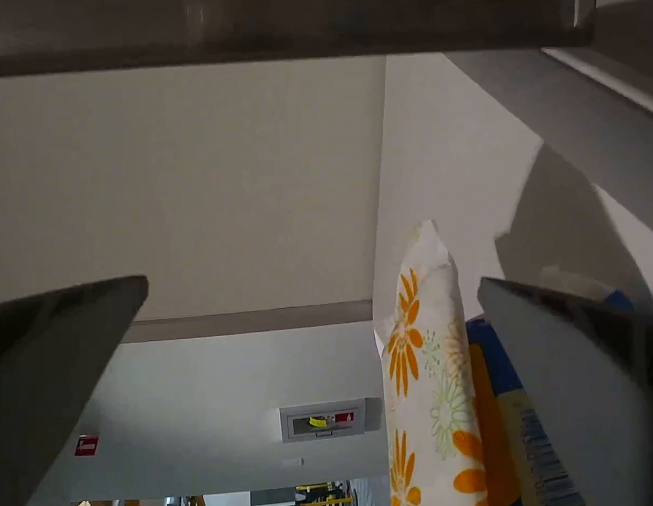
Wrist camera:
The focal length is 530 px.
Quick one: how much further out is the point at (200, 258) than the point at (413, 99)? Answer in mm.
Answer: 214 millimetres
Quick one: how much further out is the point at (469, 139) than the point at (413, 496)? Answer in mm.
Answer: 144 millimetres
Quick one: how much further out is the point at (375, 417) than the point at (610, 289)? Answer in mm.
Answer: 3380 millimetres
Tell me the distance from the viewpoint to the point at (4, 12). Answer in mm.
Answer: 159 millimetres
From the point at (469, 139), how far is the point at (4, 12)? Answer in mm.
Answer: 283 millimetres
